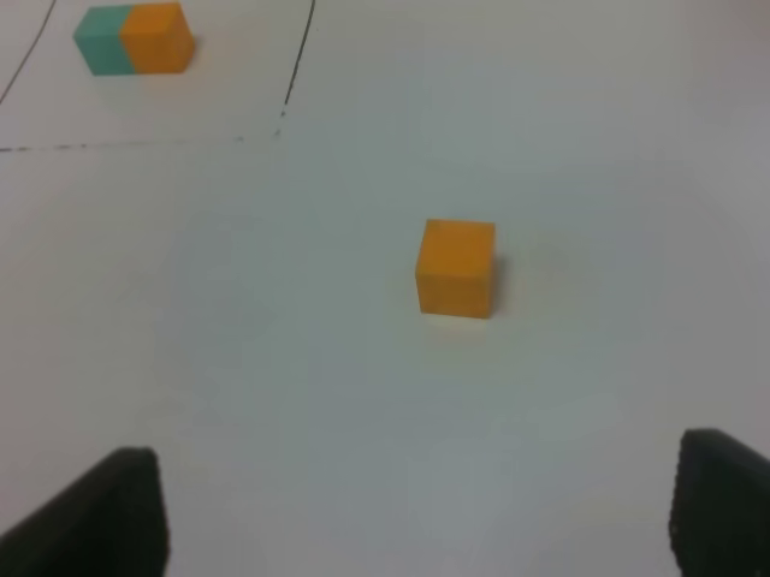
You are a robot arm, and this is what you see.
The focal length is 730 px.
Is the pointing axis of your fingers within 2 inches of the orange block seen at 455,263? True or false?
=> False.
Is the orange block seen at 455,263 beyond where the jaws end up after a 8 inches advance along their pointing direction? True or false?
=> True.
